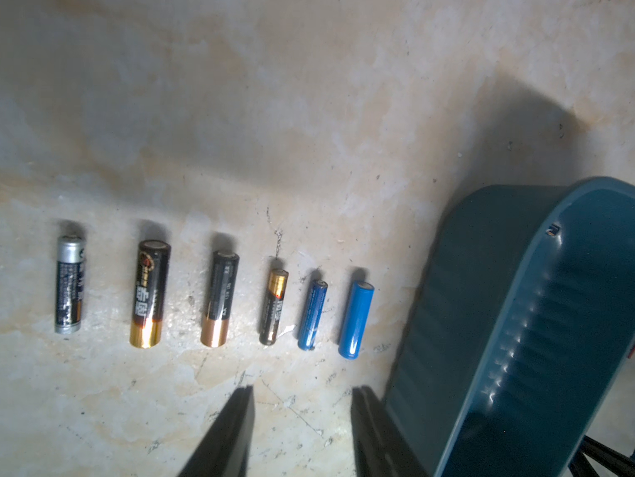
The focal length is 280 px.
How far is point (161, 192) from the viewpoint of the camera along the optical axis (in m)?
0.13

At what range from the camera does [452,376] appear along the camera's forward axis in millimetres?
162

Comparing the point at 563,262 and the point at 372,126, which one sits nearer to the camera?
the point at 372,126

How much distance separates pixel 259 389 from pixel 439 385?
0.11m

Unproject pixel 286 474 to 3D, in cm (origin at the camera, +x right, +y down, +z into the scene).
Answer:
(-2.4, 17.1, 21.2)

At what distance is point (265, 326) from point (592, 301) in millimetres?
265

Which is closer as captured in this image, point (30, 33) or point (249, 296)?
point (30, 33)

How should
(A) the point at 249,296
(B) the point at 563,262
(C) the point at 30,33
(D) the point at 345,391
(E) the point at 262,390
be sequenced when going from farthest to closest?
(B) the point at 563,262
(D) the point at 345,391
(E) the point at 262,390
(A) the point at 249,296
(C) the point at 30,33

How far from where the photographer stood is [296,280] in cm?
17.0

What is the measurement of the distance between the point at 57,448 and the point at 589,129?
41.5cm

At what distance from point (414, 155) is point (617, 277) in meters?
0.19

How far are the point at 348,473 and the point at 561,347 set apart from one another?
8.28 inches

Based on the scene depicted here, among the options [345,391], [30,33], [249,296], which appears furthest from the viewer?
[345,391]

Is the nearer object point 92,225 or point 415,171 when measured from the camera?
point 92,225

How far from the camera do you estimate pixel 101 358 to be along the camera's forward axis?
141mm

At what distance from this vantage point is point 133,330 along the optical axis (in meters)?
0.13

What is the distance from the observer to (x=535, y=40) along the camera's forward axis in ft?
0.62

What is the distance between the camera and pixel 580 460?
28.8 centimetres

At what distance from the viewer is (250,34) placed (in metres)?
0.13

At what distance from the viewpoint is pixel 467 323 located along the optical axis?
0.523 ft

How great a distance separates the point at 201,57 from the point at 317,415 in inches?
8.71

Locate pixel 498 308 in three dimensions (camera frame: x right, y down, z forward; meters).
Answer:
(0.091, 0.033, 0.142)

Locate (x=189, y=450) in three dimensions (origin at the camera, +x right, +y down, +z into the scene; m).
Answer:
(-0.082, 0.127, 0.175)
